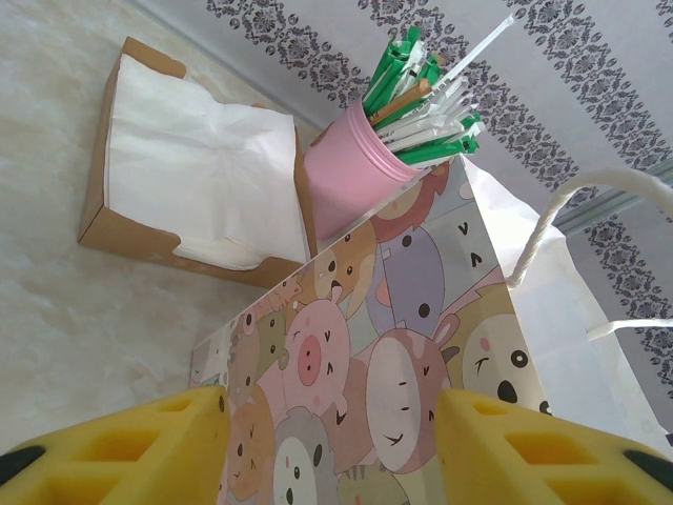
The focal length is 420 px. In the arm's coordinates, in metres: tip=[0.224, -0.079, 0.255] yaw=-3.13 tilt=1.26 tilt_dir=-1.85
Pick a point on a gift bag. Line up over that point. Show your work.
Gift bag: at (334, 367)
Where the gripper would land: below the image
Offset right in the image ≈ 0.064 m
Offset up in the image ≈ 0.053 m
Image right, in the arm's axes = (cos(yaw), sin(yaw)) = (cos(-3.13), sin(-3.13)) = (-1.000, -0.012)
Image up, in the arm's axes = (-sin(yaw), cos(yaw)) = (0.012, -1.000)
Move = offset right · image right + offset up · image up = 0.064 · (-1.000, -0.012) + 0.053 · (0.012, -1.000) = (-0.063, -0.054) m
New position = tip + move = (0.224, -0.079) + (-0.063, -0.054) = (0.161, -0.133) m
Length of the move = √((-0.063)² + (-0.054)²) = 0.083 m
Lined up already (within 0.02 m)? 0.083 ≥ 0.02, so no
